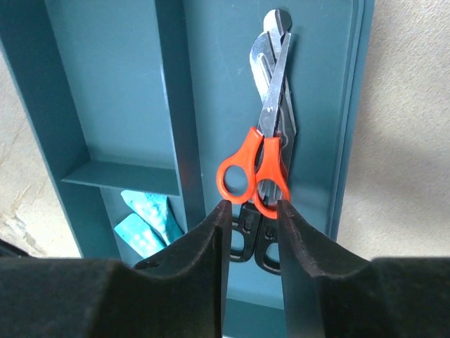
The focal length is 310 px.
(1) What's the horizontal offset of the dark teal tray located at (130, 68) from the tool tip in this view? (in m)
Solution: left: 0.06
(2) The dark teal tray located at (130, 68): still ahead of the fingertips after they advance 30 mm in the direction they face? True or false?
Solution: true
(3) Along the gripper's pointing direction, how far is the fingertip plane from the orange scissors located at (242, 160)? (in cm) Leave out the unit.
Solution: 2
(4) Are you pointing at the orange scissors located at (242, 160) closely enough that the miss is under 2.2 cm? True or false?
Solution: true
